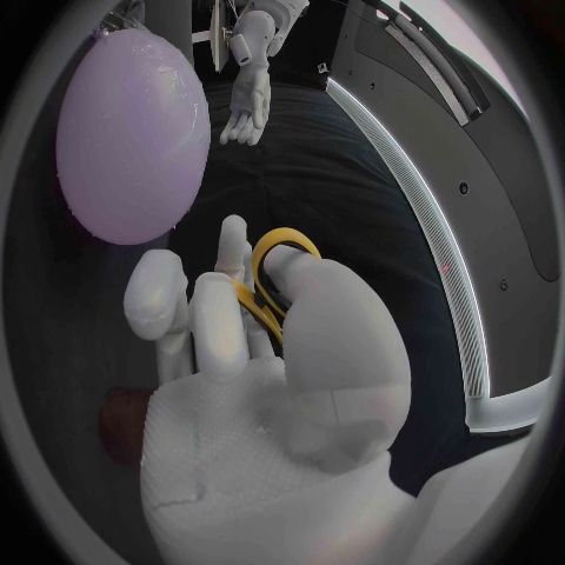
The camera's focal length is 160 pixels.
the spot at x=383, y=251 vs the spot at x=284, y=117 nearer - The spot at x=383, y=251
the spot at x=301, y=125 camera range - 118.3 centimetres
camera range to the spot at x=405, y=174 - 105.4 centimetres
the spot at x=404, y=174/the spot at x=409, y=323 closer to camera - The spot at x=409, y=323
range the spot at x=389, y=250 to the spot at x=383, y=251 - 6.5 centimetres
